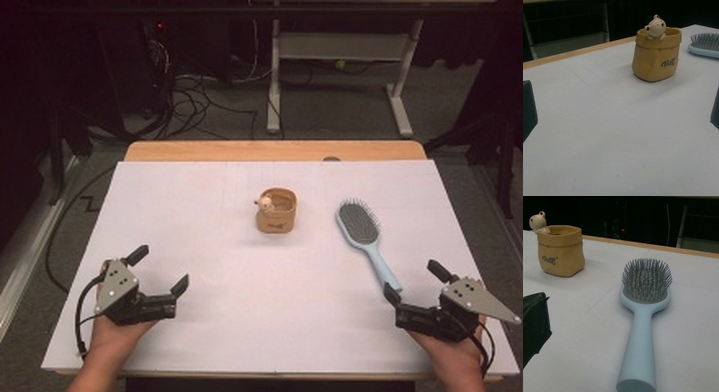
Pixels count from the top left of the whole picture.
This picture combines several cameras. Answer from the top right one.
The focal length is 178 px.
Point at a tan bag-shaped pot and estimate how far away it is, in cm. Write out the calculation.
Location: (656, 55)
Edges: (652, 82), (661, 19)
Size in pixels = sqrt((661 - 652)^2 + (82 - 19)^2) = 64 px
True size: about 10.1 cm
Depth = focal length * true size / size in pixels = 178 * 10.1 / 64 = 28.1 cm
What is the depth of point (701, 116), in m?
0.23
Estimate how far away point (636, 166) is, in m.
0.17
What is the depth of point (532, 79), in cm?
34.0
